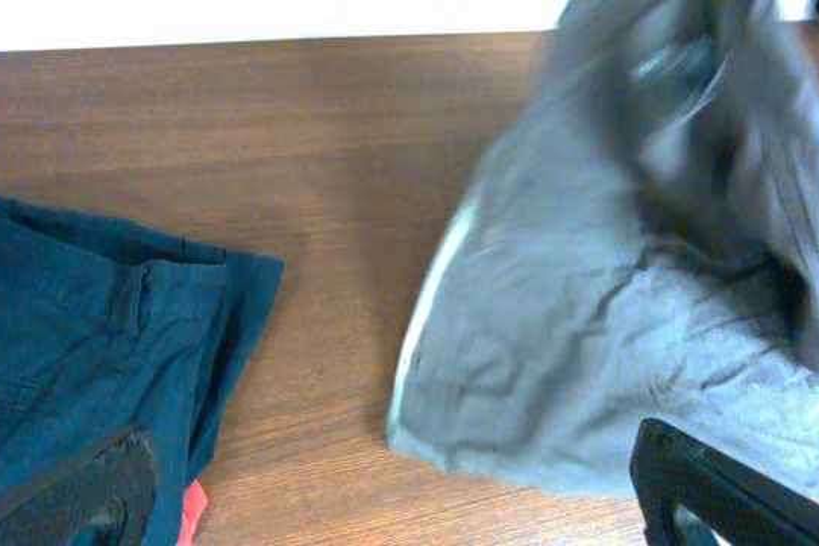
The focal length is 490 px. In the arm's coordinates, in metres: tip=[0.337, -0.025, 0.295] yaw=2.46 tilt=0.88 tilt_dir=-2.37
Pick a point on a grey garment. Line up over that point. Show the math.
Grey garment: at (654, 282)
Where the gripper would land: (338, 478)
Offset right in the image ~ 0.276 m
Offset up in the image ~ 0.168 m
Image right, in the arm's axes = (cos(yaw), sin(yaw)) = (cos(2.46), sin(2.46)) = (-0.777, 0.630)
Image up, in the arm's axes = (-sin(yaw), cos(yaw)) = (-0.630, -0.777)
Move = offset right * image right + offset up * image up = 0.276 * (-0.777, 0.630) + 0.168 * (-0.630, -0.777) = (-0.320, 0.043) m
Goal = tip + move = (0.337, -0.025) + (-0.320, 0.043) = (0.017, 0.018) m
Length of the move = sqrt((-0.320)**2 + 0.043**2) = 0.323 m
Lined up before moving (within 0.02 m)? 0.323 >= 0.02, so no
